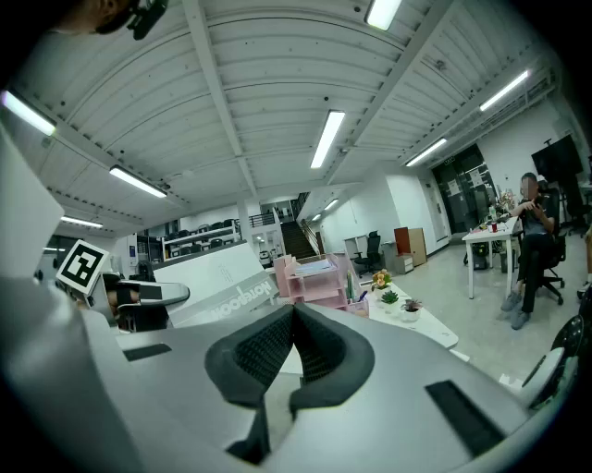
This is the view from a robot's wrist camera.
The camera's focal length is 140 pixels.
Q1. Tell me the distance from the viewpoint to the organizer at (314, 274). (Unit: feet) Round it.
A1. 2

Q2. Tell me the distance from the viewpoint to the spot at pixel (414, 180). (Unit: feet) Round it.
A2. 10

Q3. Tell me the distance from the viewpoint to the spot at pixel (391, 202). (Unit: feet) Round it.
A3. 10

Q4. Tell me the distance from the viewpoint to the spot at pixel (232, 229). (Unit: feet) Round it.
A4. 10

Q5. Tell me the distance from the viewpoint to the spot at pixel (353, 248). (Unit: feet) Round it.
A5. 15

